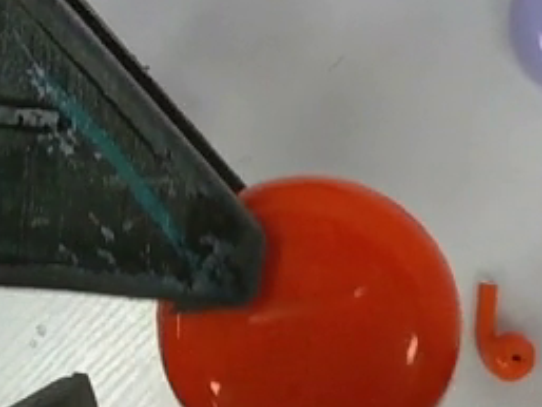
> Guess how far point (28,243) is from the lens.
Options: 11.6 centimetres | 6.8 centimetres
11.6 centimetres
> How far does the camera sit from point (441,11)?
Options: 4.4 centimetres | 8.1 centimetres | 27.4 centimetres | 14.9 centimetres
27.4 centimetres
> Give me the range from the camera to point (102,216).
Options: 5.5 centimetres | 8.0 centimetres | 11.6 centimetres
11.6 centimetres
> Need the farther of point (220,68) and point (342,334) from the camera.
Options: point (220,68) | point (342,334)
point (220,68)
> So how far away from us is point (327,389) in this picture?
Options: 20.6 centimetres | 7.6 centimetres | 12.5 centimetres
12.5 centimetres
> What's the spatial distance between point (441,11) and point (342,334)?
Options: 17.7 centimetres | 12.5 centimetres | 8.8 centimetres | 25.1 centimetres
17.7 centimetres
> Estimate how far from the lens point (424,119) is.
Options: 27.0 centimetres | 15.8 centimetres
27.0 centimetres
